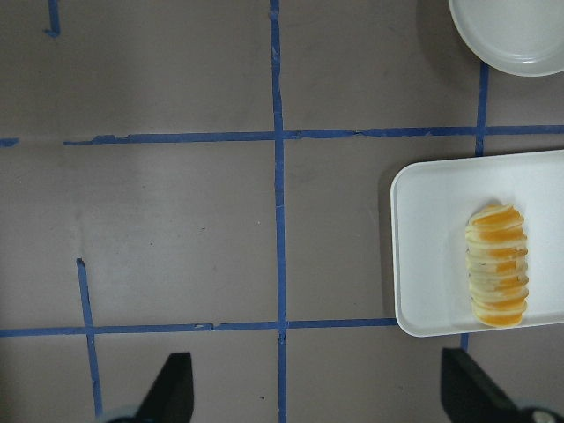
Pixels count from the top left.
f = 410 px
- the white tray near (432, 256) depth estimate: 50.8 centimetres
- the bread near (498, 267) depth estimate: 47.0 centimetres
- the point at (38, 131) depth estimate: 47.1 centimetres
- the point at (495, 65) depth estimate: 44.9 centimetres
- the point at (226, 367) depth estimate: 53.5 centimetres
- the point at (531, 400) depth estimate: 55.2 centimetres
